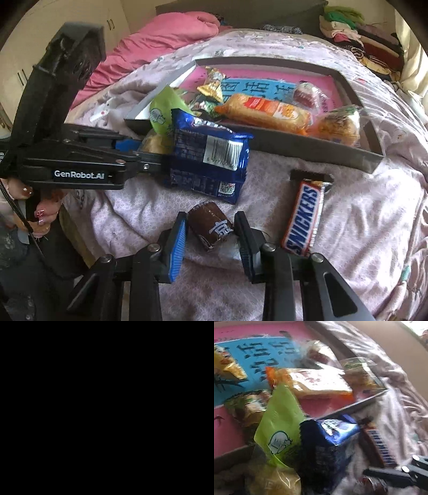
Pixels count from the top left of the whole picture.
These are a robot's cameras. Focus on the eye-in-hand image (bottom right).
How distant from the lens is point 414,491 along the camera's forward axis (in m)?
0.20

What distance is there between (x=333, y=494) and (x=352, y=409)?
9.4 cm

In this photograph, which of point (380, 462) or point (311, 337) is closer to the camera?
point (380, 462)

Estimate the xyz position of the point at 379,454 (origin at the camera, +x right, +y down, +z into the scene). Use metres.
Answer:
(0.073, 0.051, 0.185)

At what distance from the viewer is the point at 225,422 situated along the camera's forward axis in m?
0.12

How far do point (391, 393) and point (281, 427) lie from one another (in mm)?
326

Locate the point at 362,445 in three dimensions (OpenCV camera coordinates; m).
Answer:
(0.053, 0.044, 0.196)

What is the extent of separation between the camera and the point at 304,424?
93 millimetres

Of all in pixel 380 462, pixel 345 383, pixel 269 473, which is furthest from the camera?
pixel 345 383

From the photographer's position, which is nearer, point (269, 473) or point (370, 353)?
point (269, 473)

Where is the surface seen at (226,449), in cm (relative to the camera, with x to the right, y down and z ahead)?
(-7.2, 3.1, 10.9)

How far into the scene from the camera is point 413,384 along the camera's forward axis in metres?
1.45

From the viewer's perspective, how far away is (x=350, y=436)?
0.11 metres

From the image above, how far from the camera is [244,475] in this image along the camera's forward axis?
100 millimetres

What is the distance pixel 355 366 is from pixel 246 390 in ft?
0.50

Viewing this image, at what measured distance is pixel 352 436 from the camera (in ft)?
0.37

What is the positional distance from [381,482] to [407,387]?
1.223 ft

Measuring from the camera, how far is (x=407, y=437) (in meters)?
0.26

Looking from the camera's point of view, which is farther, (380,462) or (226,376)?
(380,462)

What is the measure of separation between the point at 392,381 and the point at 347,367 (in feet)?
0.80

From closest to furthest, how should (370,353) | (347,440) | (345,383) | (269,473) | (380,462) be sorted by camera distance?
1. (269,473)
2. (347,440)
3. (380,462)
4. (345,383)
5. (370,353)

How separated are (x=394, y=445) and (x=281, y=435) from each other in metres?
0.20

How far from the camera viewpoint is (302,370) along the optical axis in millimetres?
171
